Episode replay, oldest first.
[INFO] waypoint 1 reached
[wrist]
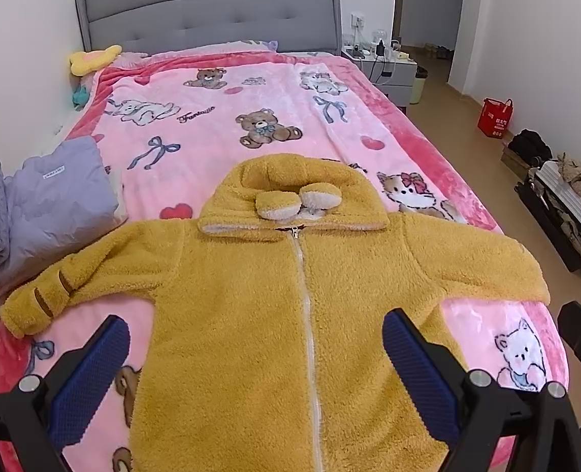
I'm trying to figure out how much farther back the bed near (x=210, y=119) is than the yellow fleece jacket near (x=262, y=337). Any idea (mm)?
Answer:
494
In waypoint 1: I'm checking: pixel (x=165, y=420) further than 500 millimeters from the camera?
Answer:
No
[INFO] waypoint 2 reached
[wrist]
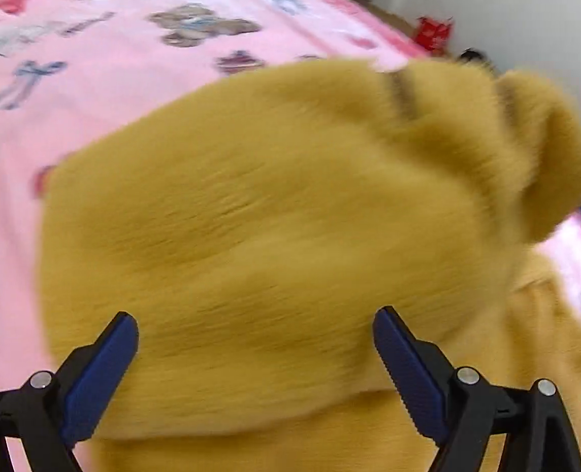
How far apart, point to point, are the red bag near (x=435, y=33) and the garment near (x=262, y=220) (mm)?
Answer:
2252
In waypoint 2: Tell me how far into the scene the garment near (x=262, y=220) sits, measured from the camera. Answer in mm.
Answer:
135
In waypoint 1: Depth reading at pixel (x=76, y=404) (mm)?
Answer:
65
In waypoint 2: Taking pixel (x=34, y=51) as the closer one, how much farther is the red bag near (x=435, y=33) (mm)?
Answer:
1263
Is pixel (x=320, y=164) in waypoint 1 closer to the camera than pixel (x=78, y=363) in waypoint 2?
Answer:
No
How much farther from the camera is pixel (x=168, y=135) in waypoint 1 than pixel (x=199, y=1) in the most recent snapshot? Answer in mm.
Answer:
390
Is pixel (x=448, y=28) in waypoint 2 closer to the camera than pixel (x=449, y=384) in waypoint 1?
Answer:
No
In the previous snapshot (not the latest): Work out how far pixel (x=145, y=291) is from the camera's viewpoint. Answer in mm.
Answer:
505
